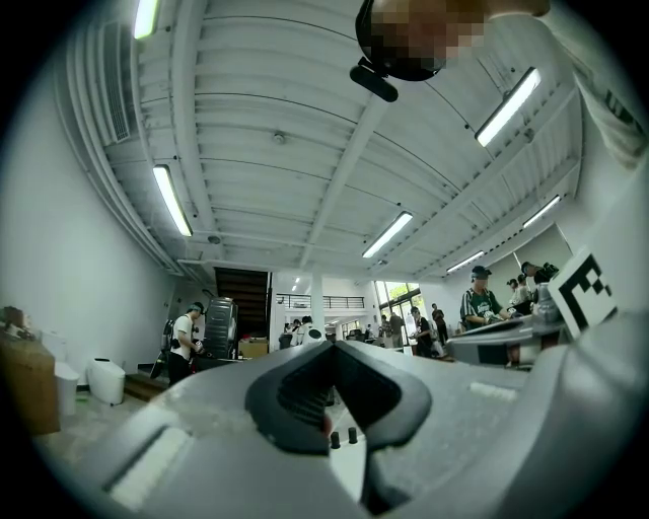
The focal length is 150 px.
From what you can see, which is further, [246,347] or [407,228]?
[407,228]

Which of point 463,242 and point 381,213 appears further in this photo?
point 463,242

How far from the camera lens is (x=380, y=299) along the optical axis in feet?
16.709

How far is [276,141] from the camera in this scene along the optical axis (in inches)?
48.62

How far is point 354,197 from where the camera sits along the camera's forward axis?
1.991m

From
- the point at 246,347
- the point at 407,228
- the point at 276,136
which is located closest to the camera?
the point at 276,136

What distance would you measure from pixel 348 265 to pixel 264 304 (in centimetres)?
239.5

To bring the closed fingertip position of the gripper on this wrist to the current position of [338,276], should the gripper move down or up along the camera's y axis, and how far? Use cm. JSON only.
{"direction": "down", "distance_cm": 27.0}

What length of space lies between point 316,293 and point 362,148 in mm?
2726

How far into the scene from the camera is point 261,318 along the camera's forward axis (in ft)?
12.138

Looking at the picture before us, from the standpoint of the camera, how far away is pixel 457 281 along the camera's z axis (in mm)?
4412

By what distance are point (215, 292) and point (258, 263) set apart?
6.831 feet

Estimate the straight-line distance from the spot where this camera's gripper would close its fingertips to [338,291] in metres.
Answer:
4.590

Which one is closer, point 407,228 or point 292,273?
point 407,228

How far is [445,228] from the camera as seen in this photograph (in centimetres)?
268.1

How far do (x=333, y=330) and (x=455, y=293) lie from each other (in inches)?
175.14

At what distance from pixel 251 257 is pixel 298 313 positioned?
6.874 feet

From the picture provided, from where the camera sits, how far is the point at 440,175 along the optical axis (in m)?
1.647

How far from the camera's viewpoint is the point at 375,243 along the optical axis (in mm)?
2456

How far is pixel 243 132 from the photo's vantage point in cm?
111.4

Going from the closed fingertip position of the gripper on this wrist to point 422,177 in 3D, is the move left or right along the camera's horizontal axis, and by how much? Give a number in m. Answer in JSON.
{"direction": "right", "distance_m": 1.220}

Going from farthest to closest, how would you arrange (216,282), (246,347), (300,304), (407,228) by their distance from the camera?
(300,304) → (216,282) → (407,228) → (246,347)

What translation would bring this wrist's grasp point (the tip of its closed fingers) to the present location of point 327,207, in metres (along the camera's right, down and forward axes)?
(-0.043, -0.772, 1.803)

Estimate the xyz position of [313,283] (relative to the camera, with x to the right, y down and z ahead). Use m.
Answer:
(-0.349, 0.451, 3.327)

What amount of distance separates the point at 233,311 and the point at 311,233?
2.234 m

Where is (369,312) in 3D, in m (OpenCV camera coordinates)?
(1.282, 1.611, 4.734)

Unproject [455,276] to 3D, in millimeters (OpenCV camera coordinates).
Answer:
(4437, 472, 4517)
